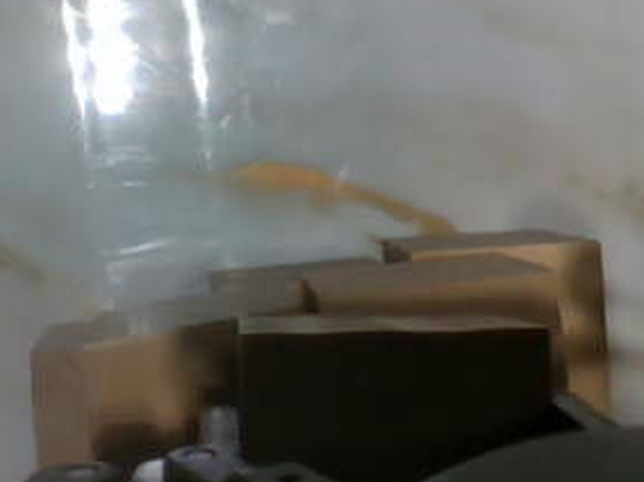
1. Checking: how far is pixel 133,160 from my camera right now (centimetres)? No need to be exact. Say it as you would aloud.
thirty-seven centimetres
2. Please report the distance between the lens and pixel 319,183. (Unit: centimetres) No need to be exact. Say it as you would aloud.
thirty-seven centimetres
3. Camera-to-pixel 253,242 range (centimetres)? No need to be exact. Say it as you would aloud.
thirty-seven centimetres
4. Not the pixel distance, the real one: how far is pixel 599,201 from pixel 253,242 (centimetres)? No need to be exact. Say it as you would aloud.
thirteen centimetres
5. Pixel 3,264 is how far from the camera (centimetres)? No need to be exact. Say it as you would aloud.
thirty-six centimetres
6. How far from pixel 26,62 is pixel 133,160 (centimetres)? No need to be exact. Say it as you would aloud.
five centimetres
